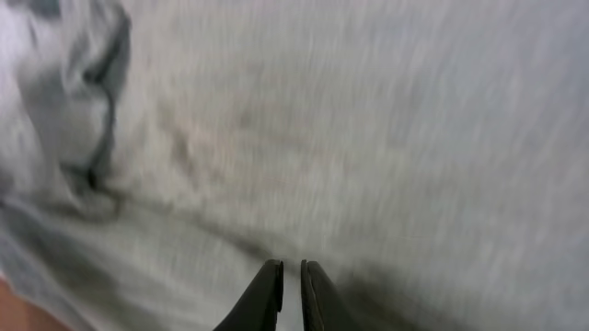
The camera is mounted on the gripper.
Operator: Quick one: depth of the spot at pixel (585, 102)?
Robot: 8.4 centimeters.
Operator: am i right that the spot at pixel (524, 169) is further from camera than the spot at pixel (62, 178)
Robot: No.
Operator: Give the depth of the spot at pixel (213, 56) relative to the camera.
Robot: 14.4 centimeters.
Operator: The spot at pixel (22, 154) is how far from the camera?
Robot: 21.8 centimeters.
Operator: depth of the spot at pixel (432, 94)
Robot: 10.1 centimeters.
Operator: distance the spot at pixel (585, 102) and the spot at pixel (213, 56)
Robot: 13.9 centimeters.
